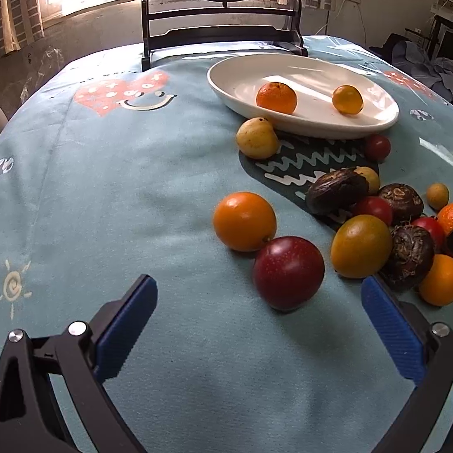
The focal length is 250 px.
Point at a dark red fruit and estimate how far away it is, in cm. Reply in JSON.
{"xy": [288, 273], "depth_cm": 12.0}
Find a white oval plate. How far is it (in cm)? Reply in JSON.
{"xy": [340, 127], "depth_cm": 21.7}
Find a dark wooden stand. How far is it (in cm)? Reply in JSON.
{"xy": [223, 30], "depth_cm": 46.6}
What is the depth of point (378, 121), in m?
0.290
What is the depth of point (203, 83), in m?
0.345
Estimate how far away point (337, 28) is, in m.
1.062
